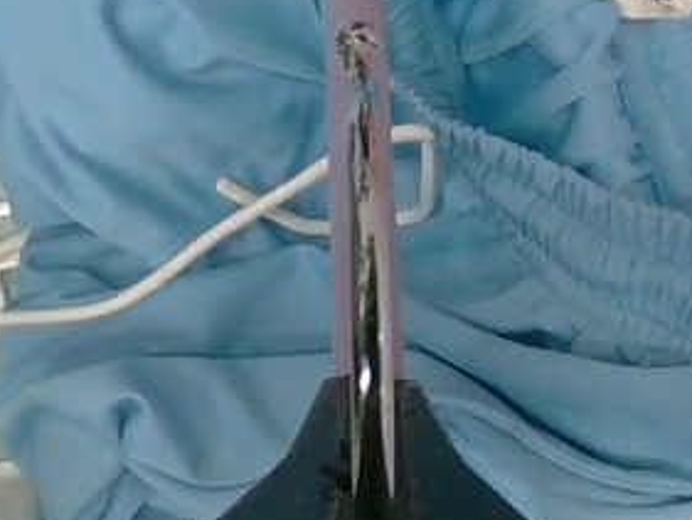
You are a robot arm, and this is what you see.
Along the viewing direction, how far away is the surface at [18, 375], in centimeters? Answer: ~39.3cm.
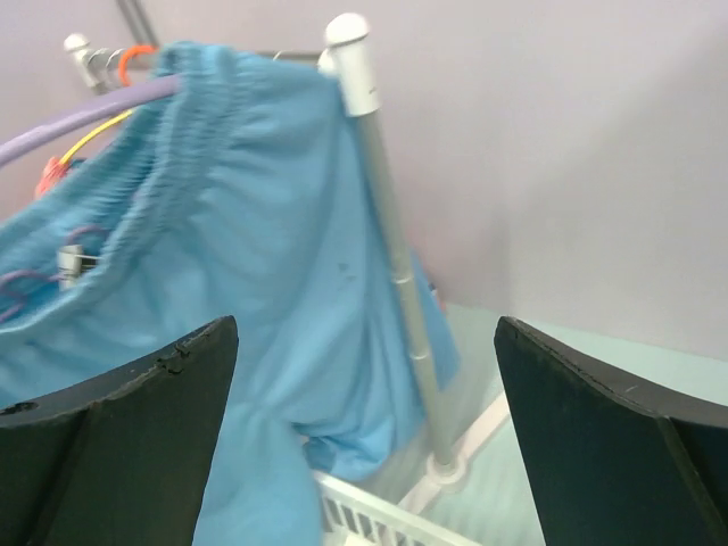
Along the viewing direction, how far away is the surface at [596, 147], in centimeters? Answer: ~56.4cm.
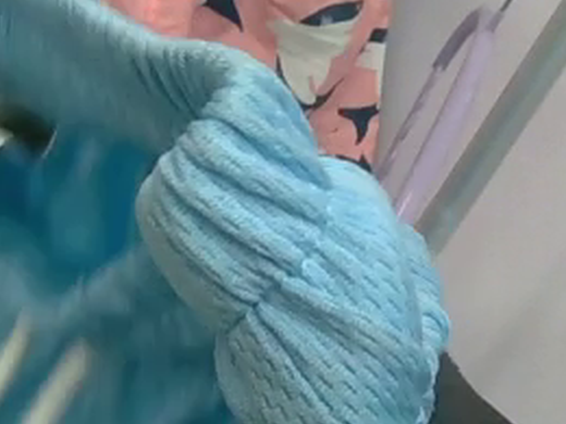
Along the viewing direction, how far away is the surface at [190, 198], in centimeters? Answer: ~9.4cm.
